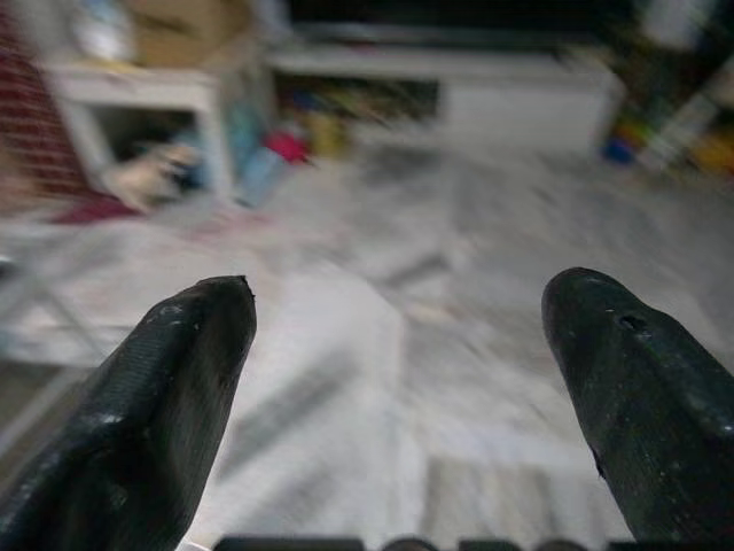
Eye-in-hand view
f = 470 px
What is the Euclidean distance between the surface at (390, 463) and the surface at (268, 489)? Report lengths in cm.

21.6 centimetres

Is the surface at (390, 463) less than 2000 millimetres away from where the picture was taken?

yep

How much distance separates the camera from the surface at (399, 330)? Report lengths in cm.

106.7 centimetres

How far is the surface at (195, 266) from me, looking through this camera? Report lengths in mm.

1229 millimetres

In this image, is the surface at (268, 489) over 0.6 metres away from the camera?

yep

